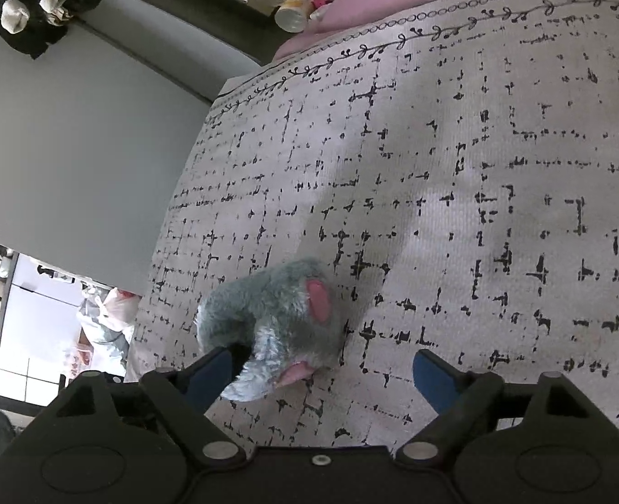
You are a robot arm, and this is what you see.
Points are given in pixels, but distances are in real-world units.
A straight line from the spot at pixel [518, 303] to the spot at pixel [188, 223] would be 14.7 inches long.
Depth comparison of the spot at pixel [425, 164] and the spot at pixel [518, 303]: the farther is the spot at pixel [425, 164].
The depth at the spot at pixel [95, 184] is 44.2 inches.
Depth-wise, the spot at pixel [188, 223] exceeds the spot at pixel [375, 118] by 6.2 inches.
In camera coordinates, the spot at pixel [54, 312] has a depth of 75.2 inches.
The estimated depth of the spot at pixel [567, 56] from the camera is 5.8 inches.
